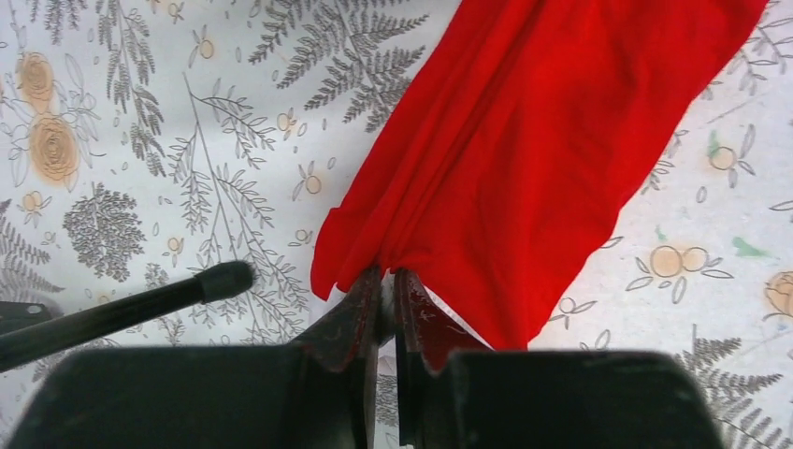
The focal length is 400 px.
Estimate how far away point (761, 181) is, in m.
0.146
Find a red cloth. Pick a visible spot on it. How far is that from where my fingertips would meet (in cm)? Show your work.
Where the fingertips would meet: pixel (392, 279), depth ≈ 14.9 cm
Red cloth: pixel (557, 84), depth ≈ 15.2 cm
Ahead = object depth - fingertip depth = 15.2 - 14.9 = 0.3 cm
Right of the fingertips ≈ 6.3 cm
Down from the fingertips ≈ -7.3 cm
Total distance = √(ahead² + right² + down²) = √(0.3² + 6.3² + (-7.3)²) = 9.6 cm
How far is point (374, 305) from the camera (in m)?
0.111
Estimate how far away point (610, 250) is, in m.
0.164
